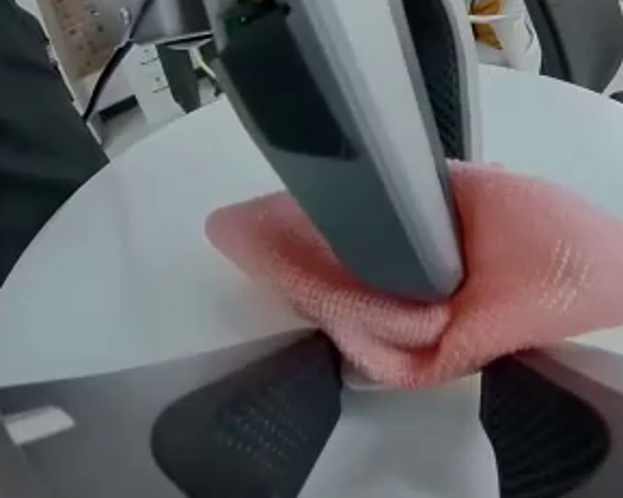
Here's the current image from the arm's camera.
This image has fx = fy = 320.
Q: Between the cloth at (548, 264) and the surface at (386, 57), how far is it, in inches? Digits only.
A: 2.5
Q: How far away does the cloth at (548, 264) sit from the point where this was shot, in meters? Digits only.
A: 0.067
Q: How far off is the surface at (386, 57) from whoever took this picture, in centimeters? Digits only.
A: 6.0
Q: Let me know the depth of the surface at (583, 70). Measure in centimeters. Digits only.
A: 30.9
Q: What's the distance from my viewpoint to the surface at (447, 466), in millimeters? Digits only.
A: 93
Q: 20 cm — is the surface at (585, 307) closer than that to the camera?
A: Yes
